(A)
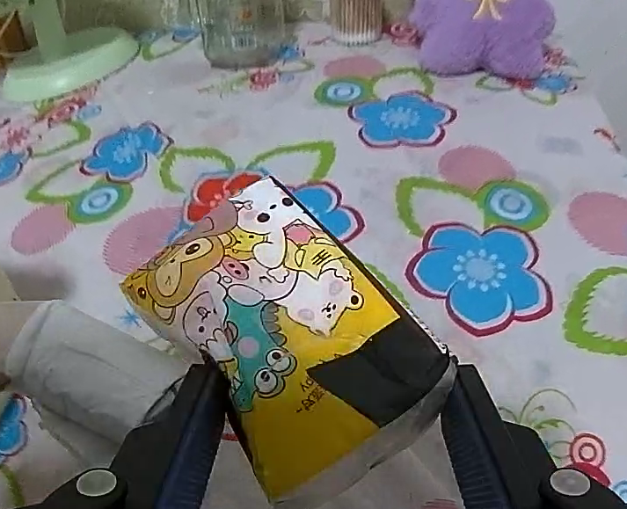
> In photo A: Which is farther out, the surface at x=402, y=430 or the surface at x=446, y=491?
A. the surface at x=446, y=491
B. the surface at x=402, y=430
A
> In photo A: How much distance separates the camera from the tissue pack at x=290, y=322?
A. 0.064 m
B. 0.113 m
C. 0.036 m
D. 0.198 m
B
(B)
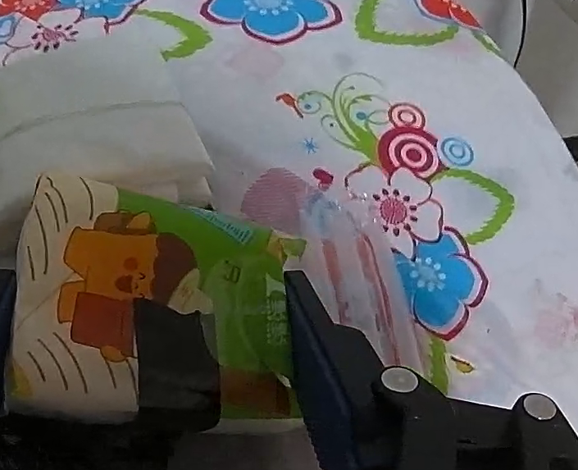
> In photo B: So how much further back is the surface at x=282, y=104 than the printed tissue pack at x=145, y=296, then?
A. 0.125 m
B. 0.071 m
A
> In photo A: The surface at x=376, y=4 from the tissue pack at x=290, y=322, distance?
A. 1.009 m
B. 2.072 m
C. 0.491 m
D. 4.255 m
C
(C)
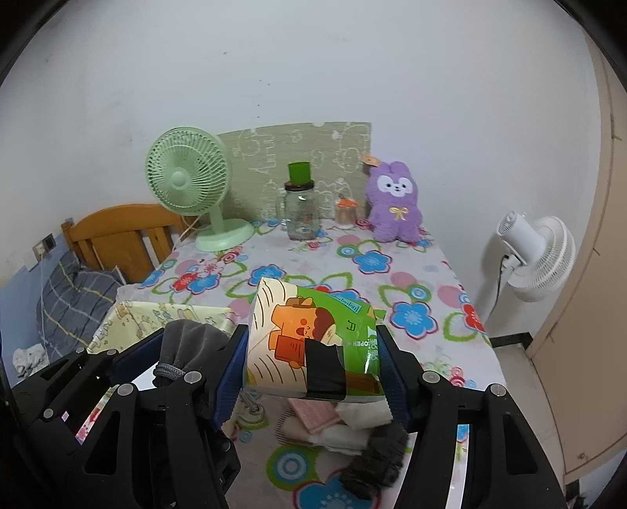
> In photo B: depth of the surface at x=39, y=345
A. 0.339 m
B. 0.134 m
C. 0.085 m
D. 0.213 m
C
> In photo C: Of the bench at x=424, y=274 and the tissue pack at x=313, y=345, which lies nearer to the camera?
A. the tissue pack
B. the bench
A
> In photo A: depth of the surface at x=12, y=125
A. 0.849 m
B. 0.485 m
B
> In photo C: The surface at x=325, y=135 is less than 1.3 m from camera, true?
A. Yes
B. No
A
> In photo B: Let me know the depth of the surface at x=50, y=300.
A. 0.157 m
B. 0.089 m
B
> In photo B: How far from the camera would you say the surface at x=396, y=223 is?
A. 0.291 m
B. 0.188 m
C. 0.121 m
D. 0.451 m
B
